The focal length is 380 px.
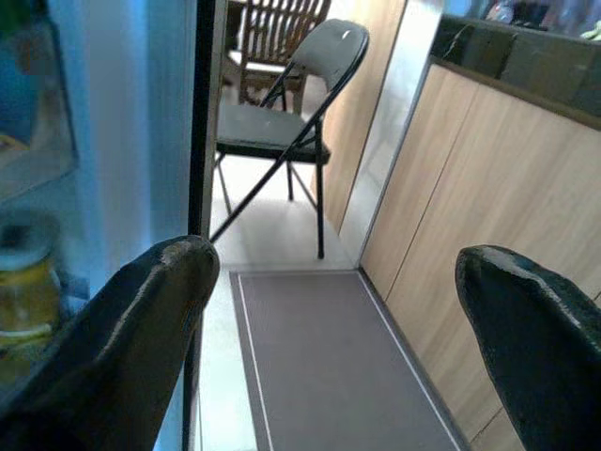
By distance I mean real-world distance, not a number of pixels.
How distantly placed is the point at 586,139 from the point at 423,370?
2.351 feet

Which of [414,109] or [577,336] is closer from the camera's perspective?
[577,336]

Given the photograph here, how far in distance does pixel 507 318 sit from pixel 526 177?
2.803 ft

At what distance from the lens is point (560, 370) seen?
6.6 cm

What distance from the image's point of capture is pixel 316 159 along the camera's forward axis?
103.6cm

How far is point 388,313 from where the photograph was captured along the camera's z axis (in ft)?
4.131

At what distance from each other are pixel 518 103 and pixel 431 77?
0.294 m

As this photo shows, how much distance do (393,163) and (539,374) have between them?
3.981 feet

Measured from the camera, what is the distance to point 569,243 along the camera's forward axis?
72.3cm

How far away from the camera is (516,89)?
0.828 metres

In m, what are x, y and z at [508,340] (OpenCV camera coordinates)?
(0.043, 0.025, 0.079)

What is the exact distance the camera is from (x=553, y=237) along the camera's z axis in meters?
0.751

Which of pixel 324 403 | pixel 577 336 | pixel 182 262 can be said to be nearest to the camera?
pixel 577 336

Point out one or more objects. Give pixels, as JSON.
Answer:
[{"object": "folding chair", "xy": [300, 123]}]

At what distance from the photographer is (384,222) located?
128.3 cm

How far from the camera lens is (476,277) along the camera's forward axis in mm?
91

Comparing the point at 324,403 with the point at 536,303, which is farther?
the point at 324,403

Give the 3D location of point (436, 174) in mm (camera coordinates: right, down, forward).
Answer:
(373, -128, 1043)
